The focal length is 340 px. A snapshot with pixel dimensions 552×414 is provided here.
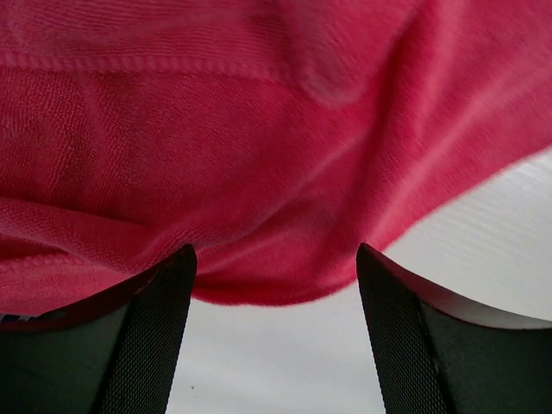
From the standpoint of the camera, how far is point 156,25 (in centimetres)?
10.8

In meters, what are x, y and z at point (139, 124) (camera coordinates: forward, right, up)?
(0.125, -0.050, 0.031)

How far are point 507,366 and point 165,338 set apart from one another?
0.09 metres

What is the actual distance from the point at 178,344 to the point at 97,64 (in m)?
0.10

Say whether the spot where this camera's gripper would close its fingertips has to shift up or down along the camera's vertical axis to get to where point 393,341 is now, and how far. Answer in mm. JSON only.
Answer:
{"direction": "down", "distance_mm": 22}

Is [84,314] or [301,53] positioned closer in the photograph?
[84,314]

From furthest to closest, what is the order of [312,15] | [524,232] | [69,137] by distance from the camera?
1. [524,232]
2. [69,137]
3. [312,15]

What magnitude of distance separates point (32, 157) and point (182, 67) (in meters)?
0.07

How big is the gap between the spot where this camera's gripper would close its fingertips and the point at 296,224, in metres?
0.02

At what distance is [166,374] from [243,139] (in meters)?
0.09

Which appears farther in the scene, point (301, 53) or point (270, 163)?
point (270, 163)

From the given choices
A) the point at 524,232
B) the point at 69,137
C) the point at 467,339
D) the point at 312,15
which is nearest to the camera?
the point at 467,339

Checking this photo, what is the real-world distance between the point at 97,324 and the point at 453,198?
5.55 inches

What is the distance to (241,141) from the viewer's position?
0.13 m

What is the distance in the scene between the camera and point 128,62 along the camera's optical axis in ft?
0.37

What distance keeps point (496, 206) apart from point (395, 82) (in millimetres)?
97

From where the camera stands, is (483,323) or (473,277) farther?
(473,277)

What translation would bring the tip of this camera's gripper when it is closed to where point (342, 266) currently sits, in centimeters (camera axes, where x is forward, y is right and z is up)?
(1.3, 3.4, -0.9)

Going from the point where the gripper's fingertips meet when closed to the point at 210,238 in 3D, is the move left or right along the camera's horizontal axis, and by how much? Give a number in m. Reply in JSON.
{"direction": "left", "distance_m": 0.025}

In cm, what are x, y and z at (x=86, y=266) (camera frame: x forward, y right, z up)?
(15.2, -8.4, -2.5)

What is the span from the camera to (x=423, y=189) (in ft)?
0.47

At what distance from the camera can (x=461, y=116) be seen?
122 millimetres

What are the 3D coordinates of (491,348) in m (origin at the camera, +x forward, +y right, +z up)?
(0.057, 0.036, -0.023)

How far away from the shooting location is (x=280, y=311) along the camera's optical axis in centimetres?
22.0

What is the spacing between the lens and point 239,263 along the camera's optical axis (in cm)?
16.2

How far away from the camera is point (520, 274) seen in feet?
0.66

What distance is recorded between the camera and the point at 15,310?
17.4 cm
